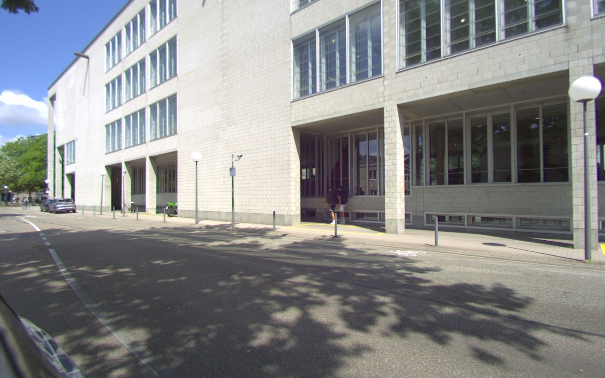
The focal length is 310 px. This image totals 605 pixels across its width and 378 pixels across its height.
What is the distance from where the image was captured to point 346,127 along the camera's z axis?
15568mm

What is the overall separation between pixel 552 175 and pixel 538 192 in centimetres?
175

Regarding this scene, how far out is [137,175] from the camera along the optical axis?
111ft

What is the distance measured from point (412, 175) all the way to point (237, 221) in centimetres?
971

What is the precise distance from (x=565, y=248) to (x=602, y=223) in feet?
3.34

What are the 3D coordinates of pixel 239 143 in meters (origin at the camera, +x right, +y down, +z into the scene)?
(-3.35, -2.47, 18.01)

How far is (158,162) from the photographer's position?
2913 centimetres

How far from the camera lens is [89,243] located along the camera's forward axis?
1032cm

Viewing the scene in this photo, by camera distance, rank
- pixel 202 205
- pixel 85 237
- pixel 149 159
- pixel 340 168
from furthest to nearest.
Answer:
pixel 149 159, pixel 202 205, pixel 340 168, pixel 85 237

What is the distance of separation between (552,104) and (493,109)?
5.84 feet

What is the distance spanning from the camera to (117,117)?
102 feet

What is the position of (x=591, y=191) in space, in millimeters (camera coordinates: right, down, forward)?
(6305, 79, 6739)

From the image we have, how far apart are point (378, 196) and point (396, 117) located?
4.43 metres

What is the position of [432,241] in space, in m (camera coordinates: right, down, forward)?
(4.28, 1.64, 9.97)

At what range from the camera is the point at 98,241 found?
10.9 m

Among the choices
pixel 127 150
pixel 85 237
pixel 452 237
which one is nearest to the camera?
pixel 452 237

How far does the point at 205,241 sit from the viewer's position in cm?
1096

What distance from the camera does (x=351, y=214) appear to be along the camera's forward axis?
1602cm

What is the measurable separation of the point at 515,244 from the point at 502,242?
1.51 ft

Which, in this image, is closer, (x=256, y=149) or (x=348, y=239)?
(x=348, y=239)

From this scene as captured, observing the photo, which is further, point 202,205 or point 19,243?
point 202,205

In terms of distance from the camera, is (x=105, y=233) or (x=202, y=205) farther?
(x=202, y=205)

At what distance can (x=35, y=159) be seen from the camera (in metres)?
58.4
